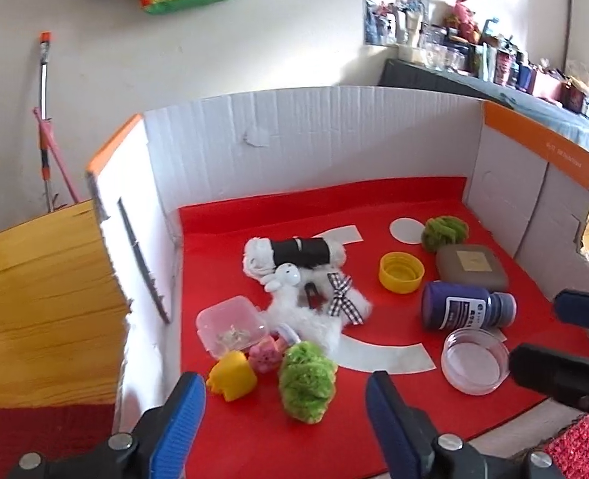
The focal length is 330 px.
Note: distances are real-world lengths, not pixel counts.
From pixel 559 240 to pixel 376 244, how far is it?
0.478ft

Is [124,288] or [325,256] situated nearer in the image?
[124,288]

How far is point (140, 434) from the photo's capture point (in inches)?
2.73

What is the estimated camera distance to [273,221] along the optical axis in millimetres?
266

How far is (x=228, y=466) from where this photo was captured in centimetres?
11.7

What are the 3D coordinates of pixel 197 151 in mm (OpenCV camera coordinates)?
(-68, -65, 226)

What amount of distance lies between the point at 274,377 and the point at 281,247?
0.08 m

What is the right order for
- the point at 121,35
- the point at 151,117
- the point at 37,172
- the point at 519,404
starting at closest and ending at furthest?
the point at 519,404
the point at 151,117
the point at 121,35
the point at 37,172

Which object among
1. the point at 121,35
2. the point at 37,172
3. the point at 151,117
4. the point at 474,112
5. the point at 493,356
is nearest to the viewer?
the point at 493,356

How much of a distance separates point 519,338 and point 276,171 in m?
0.21

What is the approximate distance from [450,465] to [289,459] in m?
0.09

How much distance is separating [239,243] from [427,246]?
142 millimetres

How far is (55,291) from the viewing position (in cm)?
22.4

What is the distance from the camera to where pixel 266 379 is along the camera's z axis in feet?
0.51

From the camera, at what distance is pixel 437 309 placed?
16.8cm

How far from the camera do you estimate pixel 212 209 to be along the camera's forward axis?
0.25m

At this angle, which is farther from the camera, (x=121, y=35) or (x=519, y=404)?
(x=121, y=35)

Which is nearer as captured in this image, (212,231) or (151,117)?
(151,117)

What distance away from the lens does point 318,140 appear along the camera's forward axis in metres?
0.24

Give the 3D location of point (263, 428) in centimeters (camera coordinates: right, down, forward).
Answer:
(-1.4, 8.6, 13.3)

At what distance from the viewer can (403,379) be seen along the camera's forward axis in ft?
0.50

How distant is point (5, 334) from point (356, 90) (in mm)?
339

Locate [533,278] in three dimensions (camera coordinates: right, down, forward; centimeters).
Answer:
(19.1, 2.2, 21.5)
